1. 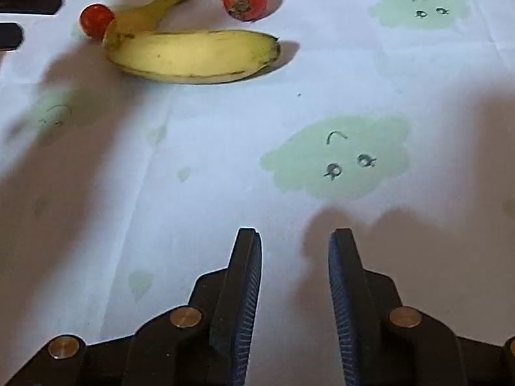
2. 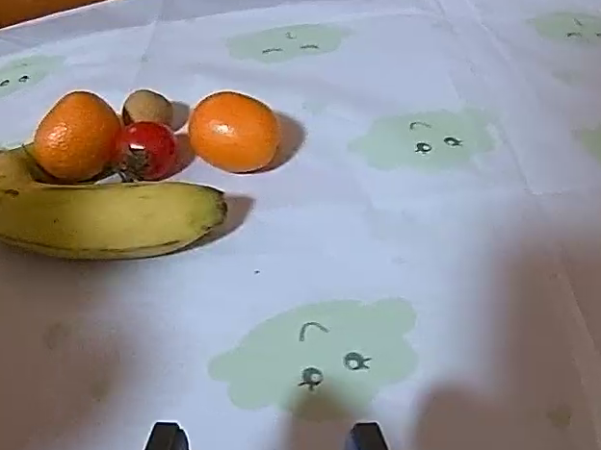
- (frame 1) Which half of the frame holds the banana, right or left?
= left
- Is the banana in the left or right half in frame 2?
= left
